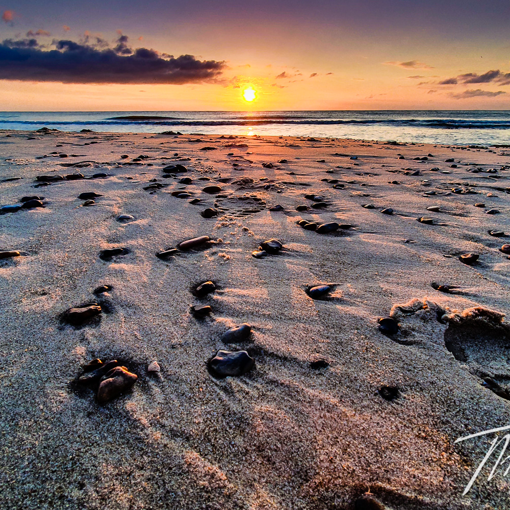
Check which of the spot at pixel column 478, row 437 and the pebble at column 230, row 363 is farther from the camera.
pebble at column 230, row 363
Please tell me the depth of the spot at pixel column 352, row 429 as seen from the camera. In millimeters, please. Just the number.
326
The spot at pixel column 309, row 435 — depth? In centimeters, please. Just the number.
31.9
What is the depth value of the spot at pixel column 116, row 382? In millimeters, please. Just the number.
356
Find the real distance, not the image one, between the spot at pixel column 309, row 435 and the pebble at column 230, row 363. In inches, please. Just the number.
4.0
